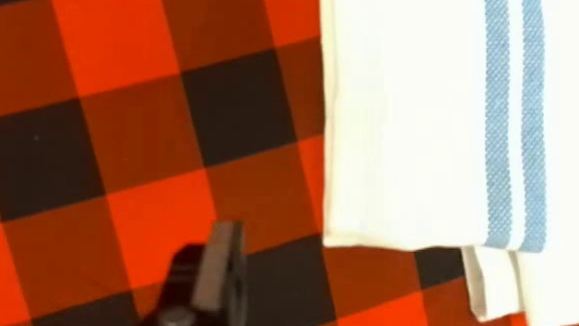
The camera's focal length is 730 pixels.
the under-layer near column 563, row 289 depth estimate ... 31.0 centimeters
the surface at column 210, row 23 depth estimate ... 29.8 centimeters
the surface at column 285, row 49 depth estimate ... 30.5 centimeters
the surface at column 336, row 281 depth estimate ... 31.8 centimeters
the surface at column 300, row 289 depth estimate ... 31.5 centimeters
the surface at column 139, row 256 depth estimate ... 30.0 centimeters
